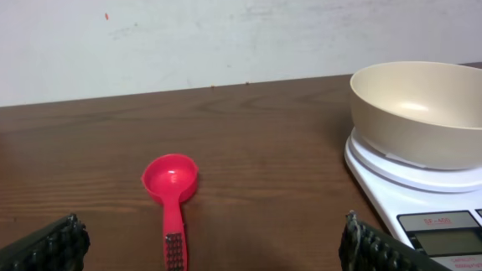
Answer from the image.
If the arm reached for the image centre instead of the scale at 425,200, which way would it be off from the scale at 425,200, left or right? left
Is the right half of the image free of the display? no
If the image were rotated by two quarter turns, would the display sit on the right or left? left
